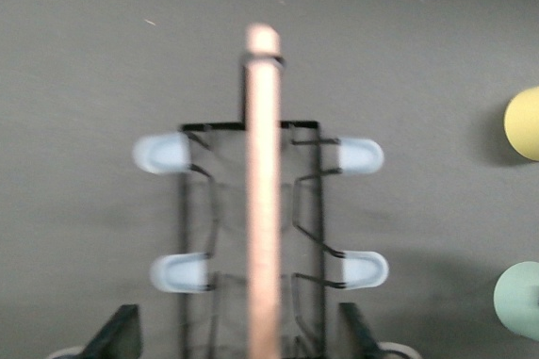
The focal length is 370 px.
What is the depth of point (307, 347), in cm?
35.3
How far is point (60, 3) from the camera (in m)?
0.348
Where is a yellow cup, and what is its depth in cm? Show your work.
Position in the image: (535, 122)
Opposite edges: (532, 88), (532, 159)
Apparent span = 159 − 88 = 71 px
Physical span ≈ 7.0 cm
Distance from the camera = focal length × physical span ÷ apparent span = 370 × 7.0 ÷ 71 = 36.5 cm
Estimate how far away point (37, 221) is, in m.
0.339
